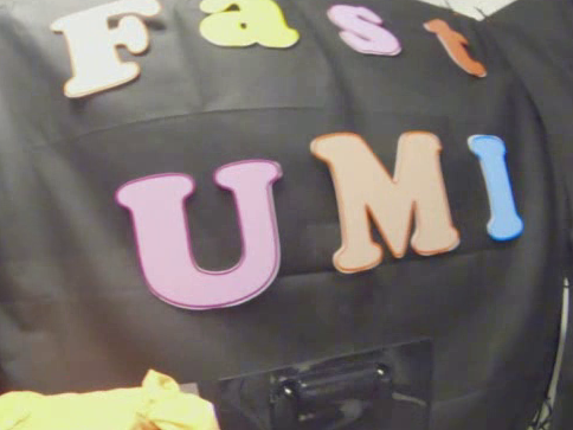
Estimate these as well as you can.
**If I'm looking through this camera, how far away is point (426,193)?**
About 828 mm.

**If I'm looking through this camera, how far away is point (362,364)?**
About 536 mm.

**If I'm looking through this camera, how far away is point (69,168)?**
About 672 mm.

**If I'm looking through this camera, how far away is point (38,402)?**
About 367 mm.

